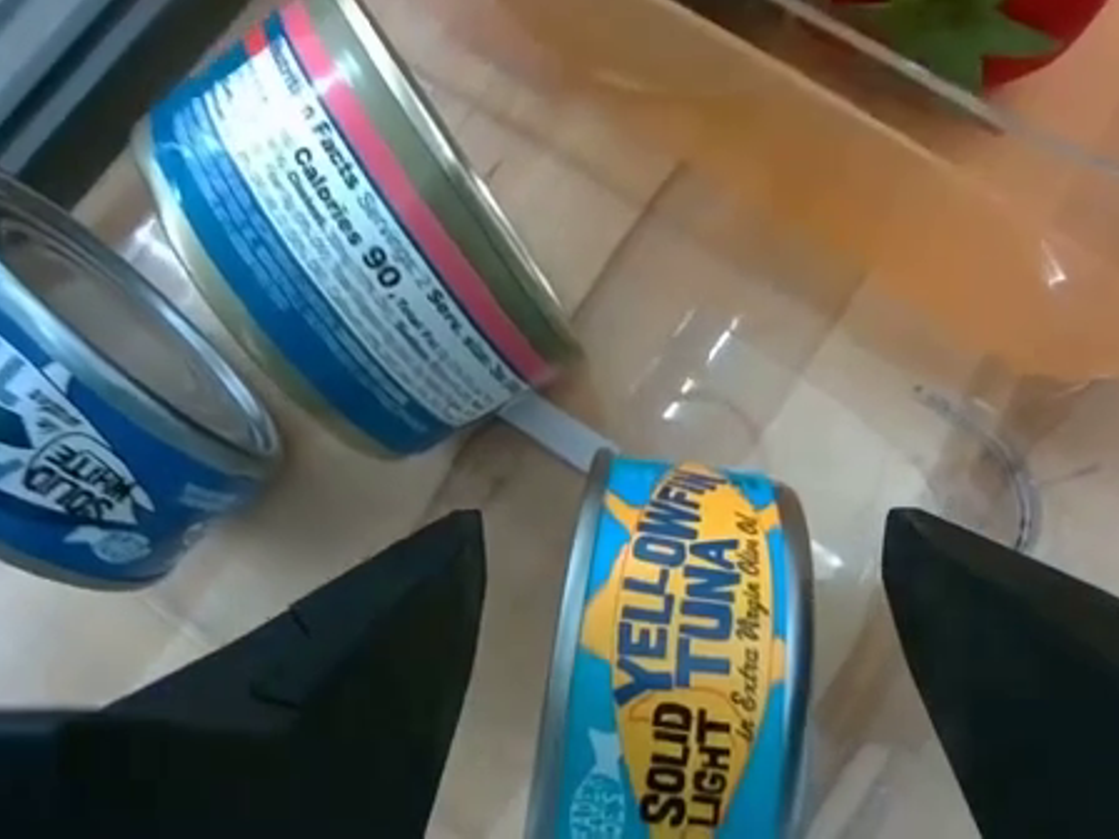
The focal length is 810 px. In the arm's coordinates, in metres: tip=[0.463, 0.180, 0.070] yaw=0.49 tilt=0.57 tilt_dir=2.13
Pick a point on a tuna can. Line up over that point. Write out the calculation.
Tuna can: at (678, 680)
Going straight down, the gripper lands at: (690, 538)
Gap right in the image: about -0.001 m
Gap up in the image: about -0.017 m
Image right, in the arm's axes = (cos(yaw), sin(yaw)) = (cos(0.49), sin(0.49)) = (0.882, 0.471)
Image up, in the arm's axes = (-sin(yaw), cos(yaw)) = (-0.471, 0.882)
Move = gap right * image right + gap up * image up = -0.001 * (0.882, 0.471) + (-0.017) * (-0.471, 0.882) = (0.007, -0.015) m
New position = tip + move = (0.463, 0.180) + (0.007, -0.015) = (0.470, 0.165) m
Length of the move = sqrt(0.007^2 + (-0.015)^2) = 0.017 m
Lined up already (within 0.02 m)? 0.017 < 0.02, so yes
